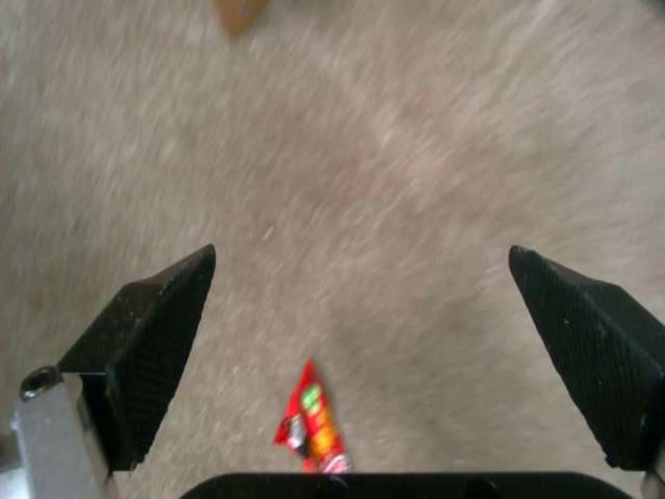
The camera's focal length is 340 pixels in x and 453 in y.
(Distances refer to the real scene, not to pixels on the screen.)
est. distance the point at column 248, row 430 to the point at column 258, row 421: 10 mm.
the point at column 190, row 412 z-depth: 298 mm.
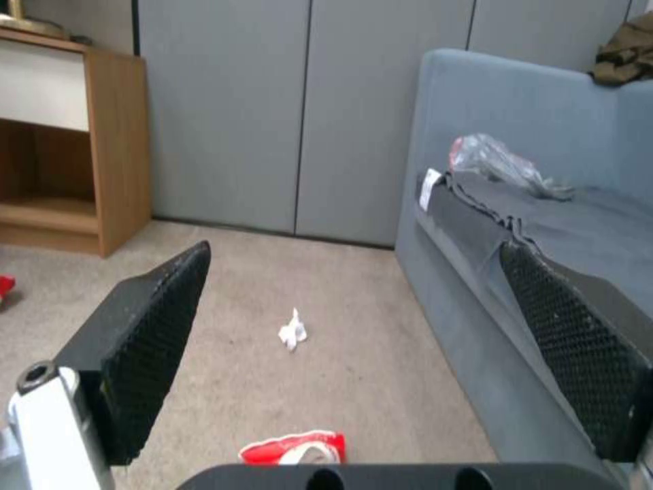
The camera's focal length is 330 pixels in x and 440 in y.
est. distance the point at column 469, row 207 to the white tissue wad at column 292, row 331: 474 mm.
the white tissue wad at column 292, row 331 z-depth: 821 mm.
